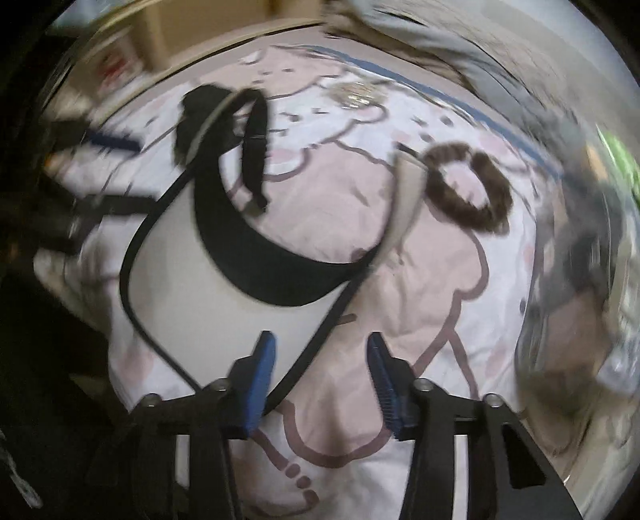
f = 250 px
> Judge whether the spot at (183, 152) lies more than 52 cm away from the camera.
No
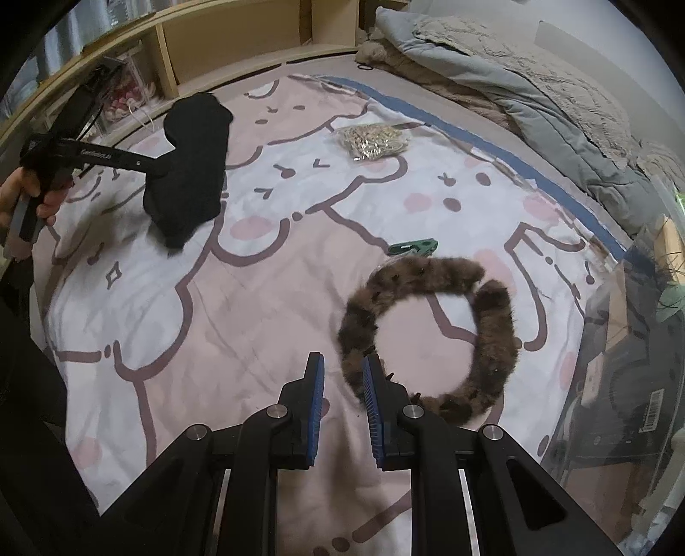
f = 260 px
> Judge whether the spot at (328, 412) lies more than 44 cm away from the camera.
No
